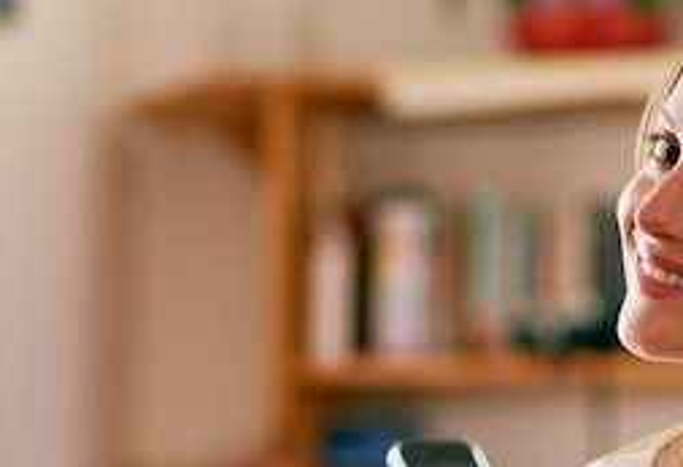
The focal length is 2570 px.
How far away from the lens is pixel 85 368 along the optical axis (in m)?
4.23

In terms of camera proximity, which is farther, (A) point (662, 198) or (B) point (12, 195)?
(B) point (12, 195)

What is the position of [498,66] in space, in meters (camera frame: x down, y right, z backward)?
(-0.26, 0.24, -4.01)

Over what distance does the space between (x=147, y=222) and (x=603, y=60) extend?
872 millimetres

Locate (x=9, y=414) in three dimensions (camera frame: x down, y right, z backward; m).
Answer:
(0.28, -0.51, -3.99)

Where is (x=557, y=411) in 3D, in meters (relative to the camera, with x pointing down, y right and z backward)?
(0.29, 0.35, -4.19)

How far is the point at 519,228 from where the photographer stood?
13.4ft

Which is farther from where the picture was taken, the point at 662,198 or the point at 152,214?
the point at 152,214

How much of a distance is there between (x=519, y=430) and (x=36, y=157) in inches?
35.4

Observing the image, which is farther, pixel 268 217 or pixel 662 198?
pixel 268 217

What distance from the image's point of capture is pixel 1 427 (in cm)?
396

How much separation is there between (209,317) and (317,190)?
0.34m

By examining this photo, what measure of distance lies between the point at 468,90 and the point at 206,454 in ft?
2.62

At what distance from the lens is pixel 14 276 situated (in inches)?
157

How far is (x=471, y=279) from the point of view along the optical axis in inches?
161

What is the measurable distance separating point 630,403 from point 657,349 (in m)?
2.69

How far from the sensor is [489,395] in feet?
13.9

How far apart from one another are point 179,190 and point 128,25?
29 cm

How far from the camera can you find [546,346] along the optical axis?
13.0 feet

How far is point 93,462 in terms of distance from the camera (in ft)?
14.0

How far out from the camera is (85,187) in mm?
4223
